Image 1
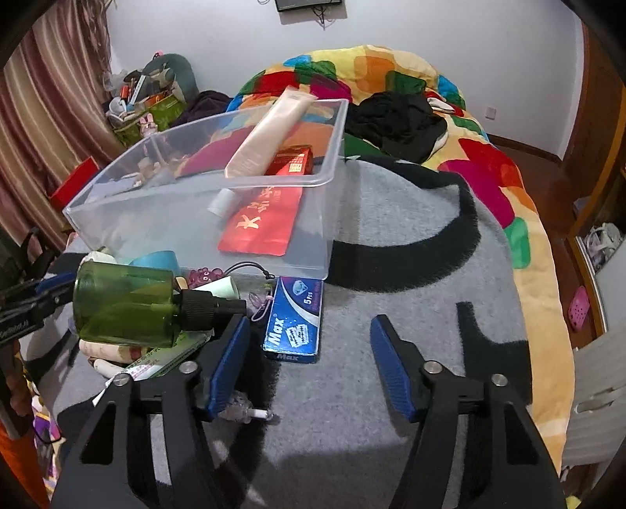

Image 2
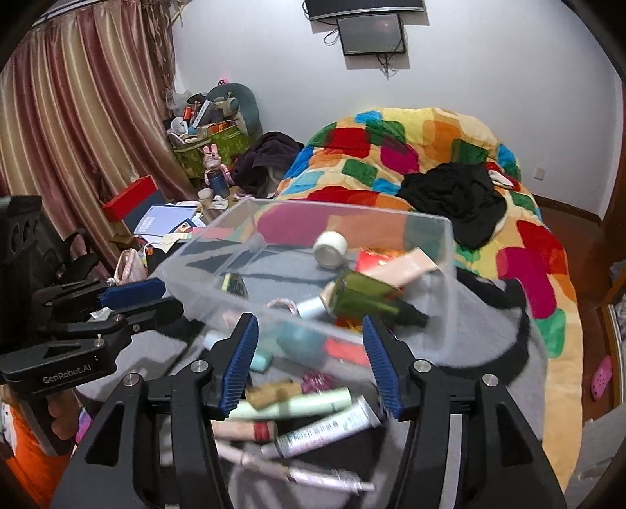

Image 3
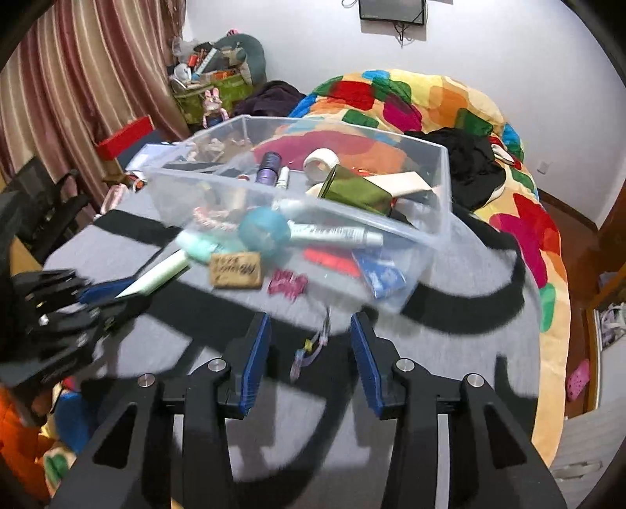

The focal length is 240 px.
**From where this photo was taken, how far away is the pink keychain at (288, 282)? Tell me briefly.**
Estimated at 17.2 centimeters.

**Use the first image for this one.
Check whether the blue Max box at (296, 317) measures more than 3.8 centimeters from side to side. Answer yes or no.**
no

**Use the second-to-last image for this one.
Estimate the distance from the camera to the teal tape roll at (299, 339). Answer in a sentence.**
It's about 16.2 centimeters away.

